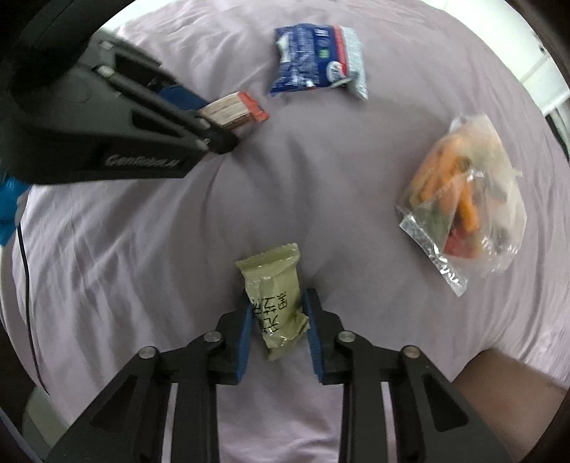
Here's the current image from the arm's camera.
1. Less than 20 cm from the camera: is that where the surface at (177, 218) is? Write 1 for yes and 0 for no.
1
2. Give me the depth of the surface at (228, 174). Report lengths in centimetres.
~12.7 cm
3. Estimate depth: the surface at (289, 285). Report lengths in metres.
~0.108 m
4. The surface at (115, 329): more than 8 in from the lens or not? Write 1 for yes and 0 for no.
0
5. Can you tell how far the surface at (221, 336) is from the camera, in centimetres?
~7.9 cm
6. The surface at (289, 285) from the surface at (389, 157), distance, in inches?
~4.3 in
